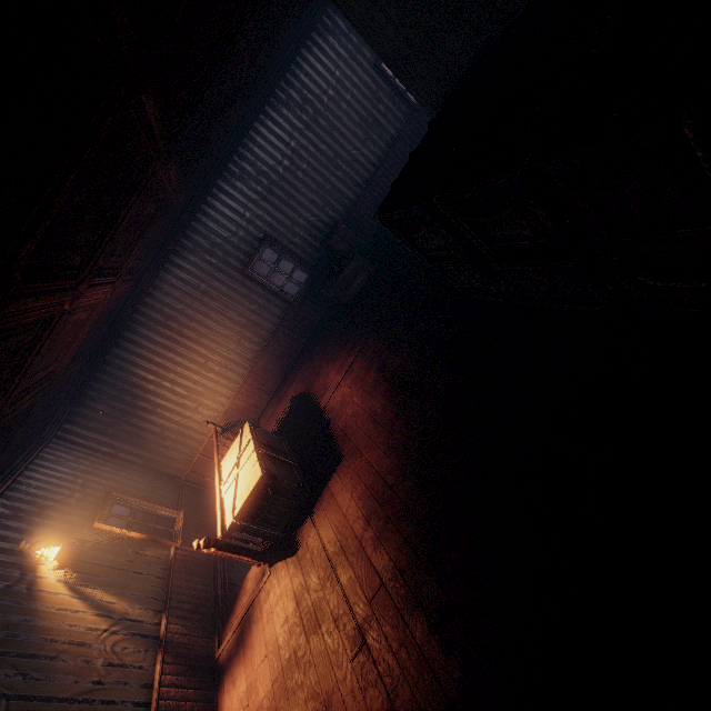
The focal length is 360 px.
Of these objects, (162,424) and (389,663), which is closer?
(389,663)

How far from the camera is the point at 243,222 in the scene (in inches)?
331

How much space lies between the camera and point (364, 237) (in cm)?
956

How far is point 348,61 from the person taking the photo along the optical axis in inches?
335

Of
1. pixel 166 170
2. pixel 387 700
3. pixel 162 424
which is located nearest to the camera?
pixel 387 700

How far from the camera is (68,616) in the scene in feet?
15.8

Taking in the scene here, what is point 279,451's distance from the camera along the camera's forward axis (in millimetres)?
6598

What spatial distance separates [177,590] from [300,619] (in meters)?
3.02

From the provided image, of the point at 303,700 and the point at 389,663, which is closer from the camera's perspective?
the point at 389,663

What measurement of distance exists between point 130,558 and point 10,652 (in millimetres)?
2081

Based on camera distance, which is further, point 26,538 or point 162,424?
point 162,424

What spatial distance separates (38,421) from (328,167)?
8105 millimetres

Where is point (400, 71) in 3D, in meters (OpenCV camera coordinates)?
(0.65, -4.08, 5.11)

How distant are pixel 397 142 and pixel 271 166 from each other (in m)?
3.41

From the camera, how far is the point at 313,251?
9172mm

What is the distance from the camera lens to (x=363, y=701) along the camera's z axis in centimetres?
322

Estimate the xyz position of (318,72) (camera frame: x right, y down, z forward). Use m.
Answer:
(-0.87, -6.61, 8.31)

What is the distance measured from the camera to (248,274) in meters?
8.63

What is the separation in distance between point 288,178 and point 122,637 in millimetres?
9104

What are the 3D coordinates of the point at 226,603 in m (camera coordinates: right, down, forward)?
(-2.32, 4.46, 6.38)

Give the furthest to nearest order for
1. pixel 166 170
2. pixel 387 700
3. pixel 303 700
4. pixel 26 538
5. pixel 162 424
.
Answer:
pixel 162 424, pixel 26 538, pixel 166 170, pixel 303 700, pixel 387 700

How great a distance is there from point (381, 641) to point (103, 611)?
437cm

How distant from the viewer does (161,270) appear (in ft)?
26.2
